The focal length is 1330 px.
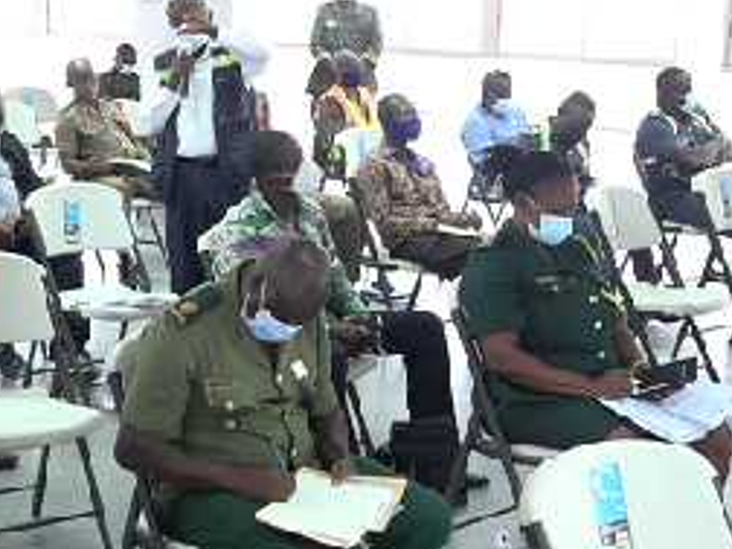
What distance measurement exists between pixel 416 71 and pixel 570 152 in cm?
1026

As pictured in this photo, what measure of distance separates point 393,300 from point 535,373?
114 inches

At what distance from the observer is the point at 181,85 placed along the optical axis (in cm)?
606

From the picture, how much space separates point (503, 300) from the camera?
3.82m

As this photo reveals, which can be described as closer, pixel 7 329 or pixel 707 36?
pixel 7 329

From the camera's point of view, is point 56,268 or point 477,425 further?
point 56,268

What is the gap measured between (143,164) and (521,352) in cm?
449

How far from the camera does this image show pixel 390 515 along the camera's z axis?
2.91m

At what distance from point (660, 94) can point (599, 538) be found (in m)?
5.57

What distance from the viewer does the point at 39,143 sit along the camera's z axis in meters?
9.11

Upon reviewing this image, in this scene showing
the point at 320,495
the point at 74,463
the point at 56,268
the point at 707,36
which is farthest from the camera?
the point at 707,36

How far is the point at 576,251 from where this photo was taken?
402 centimetres

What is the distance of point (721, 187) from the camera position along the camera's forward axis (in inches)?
258

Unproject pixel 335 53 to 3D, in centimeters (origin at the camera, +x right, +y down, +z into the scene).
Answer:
(-21, -148, 908)

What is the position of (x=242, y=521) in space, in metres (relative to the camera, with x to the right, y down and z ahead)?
(-0.26, 0.53, 2.83)

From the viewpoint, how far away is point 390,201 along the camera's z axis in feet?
20.6

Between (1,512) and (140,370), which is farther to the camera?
(1,512)

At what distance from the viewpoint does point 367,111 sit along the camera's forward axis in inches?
346

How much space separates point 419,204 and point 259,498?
3548mm

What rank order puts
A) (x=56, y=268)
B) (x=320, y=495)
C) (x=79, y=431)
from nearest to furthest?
(x=320, y=495) → (x=79, y=431) → (x=56, y=268)

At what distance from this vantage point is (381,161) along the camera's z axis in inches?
249

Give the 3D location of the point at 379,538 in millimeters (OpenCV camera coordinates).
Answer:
(29, 600, 3023)

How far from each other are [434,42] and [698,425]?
47.4 ft
